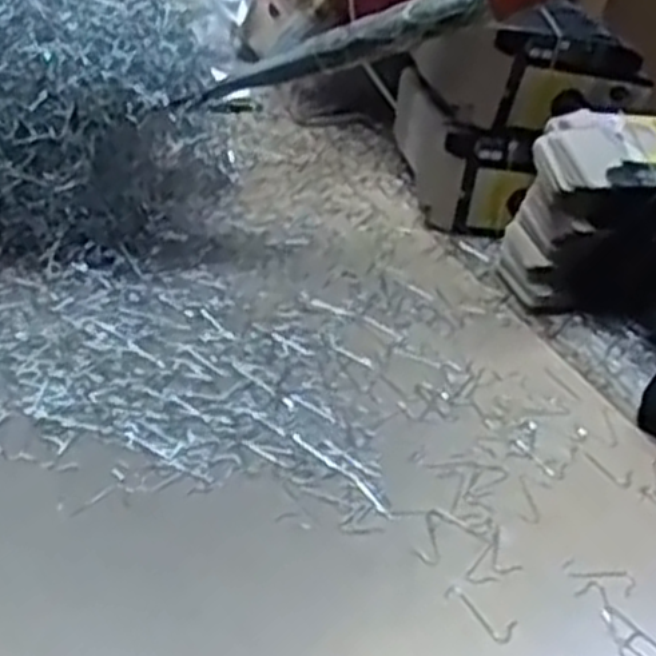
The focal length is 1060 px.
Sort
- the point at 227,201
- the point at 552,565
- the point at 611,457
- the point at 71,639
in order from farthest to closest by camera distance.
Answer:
the point at 227,201, the point at 611,457, the point at 552,565, the point at 71,639

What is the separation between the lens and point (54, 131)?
2.051 feet

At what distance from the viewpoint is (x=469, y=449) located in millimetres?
572

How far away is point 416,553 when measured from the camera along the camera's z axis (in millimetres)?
507

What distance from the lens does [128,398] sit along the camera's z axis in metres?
0.566

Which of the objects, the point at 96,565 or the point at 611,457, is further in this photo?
the point at 611,457

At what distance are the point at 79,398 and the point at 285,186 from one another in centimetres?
28.7

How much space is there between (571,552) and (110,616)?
0.227m

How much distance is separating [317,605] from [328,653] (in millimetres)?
25

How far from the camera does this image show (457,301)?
27.19 inches

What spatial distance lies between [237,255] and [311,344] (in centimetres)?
10.4

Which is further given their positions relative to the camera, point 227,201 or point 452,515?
point 227,201

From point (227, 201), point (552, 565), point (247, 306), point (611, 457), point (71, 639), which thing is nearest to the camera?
point (71, 639)

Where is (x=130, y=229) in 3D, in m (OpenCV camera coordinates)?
(-0.127, -0.063, 0.674)

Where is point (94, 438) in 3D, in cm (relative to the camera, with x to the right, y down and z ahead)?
(-11.9, 5.7, 53.6)

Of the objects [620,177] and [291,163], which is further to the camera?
[291,163]

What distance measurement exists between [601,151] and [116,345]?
1.061ft

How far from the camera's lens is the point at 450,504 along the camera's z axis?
1.756ft

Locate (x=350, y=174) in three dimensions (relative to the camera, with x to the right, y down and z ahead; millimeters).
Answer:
(17, -118, 818)

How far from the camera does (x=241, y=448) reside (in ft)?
1.802

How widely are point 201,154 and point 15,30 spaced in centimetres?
21.3

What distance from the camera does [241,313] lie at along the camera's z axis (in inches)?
25.47

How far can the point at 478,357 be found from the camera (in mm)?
639
